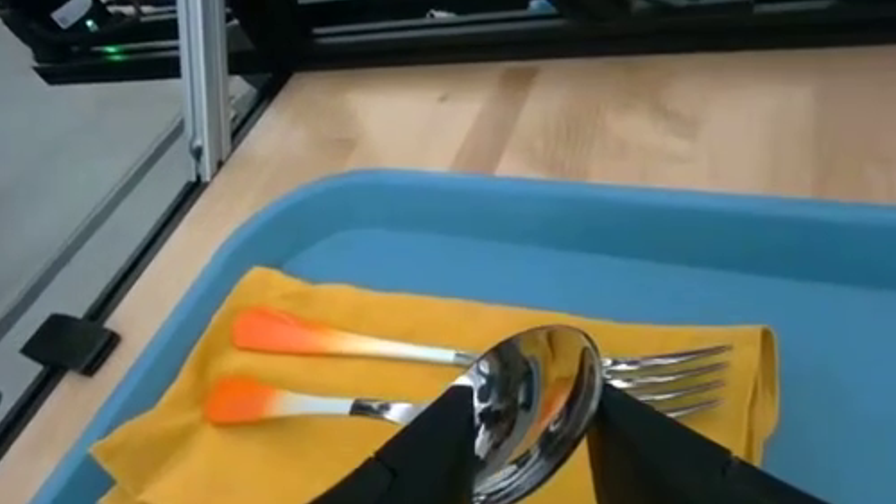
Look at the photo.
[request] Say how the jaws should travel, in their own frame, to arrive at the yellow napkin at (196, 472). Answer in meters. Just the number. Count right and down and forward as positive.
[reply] (-0.114, 0.078, 0.083)
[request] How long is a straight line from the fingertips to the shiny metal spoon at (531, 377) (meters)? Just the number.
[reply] 0.009
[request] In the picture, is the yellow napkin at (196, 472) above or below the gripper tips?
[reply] below
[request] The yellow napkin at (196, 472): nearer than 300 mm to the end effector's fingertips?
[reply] yes
